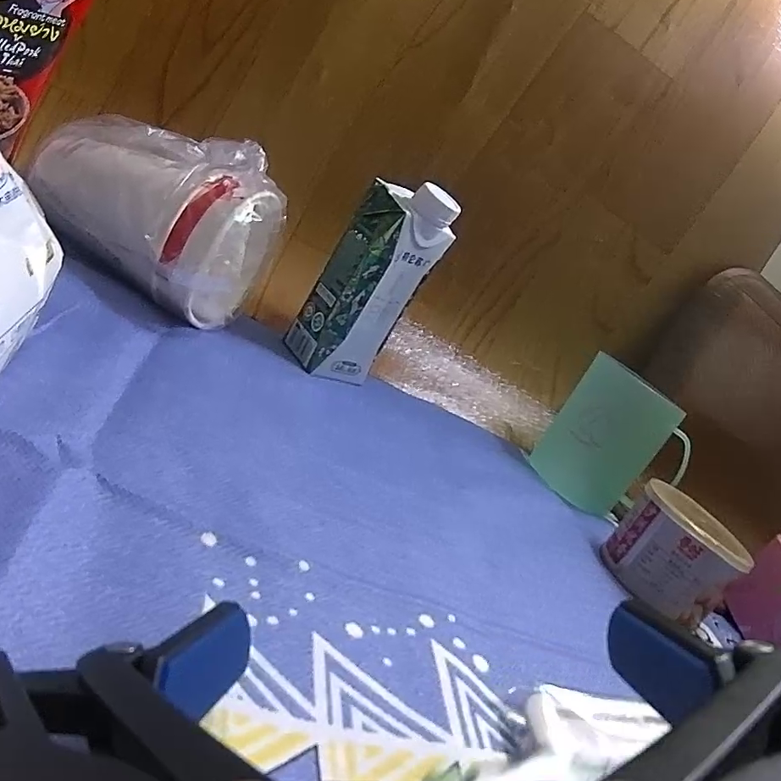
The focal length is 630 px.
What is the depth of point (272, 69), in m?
0.361
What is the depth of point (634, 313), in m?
0.497
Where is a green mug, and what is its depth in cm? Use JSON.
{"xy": [600, 432], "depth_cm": 42.8}
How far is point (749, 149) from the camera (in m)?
0.427
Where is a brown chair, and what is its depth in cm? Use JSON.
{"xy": [778, 398], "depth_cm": 52.1}
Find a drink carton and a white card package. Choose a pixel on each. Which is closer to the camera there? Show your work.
Drink carton: at (372, 288), depth ~ 34.7 cm
White card package: at (592, 716), depth ~ 20.4 cm
Depths: 20.4 < 34.7
Closer: white card package
